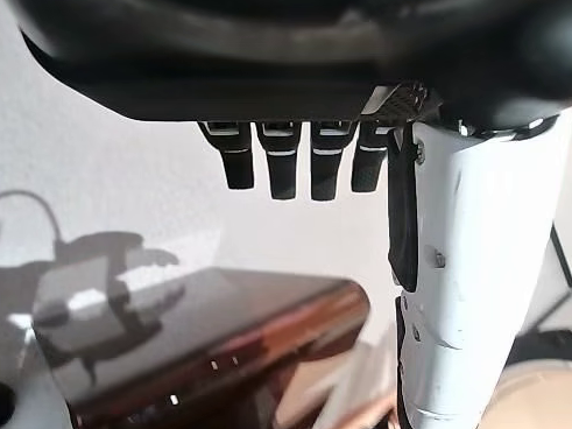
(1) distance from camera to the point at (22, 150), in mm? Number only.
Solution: 540
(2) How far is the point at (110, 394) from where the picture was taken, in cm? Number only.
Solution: 24
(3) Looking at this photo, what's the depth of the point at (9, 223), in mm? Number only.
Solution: 516
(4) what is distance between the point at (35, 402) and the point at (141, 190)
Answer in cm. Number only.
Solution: 32
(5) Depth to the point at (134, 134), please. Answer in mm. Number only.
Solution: 629
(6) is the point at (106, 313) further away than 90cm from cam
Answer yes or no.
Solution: No.
